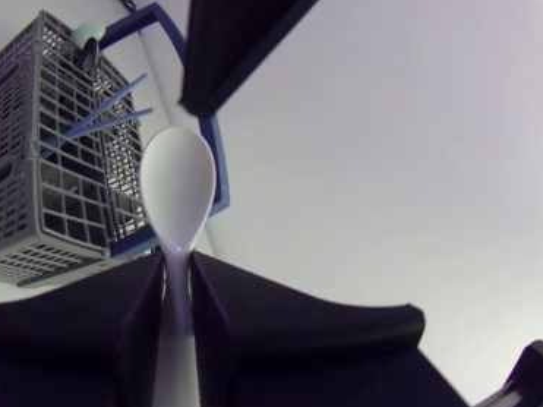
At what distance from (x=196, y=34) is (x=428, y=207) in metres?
0.728

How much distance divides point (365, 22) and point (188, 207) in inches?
32.90

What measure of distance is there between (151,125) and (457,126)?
0.725 metres

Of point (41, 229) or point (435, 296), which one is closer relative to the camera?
point (41, 229)

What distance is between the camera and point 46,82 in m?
0.190

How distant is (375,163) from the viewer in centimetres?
73.7

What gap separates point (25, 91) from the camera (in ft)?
0.600

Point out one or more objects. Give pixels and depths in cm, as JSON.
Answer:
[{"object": "spoon", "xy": [177, 192], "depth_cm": 11.3}]

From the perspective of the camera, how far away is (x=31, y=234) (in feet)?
0.493

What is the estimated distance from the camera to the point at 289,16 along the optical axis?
10.1 centimetres

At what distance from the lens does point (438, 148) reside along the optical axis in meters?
0.712

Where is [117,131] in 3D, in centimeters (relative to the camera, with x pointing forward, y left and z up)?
(27.5, 13.9, 6.6)

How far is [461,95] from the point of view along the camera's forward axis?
703mm

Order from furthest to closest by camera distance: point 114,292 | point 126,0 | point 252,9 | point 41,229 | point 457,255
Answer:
point 126,0, point 457,255, point 41,229, point 252,9, point 114,292

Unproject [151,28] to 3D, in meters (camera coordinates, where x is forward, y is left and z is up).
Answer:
(0.853, 0.338, 0.528)

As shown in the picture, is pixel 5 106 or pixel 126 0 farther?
pixel 126 0

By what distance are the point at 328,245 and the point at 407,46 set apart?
20.69 inches

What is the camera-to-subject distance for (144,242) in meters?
0.205
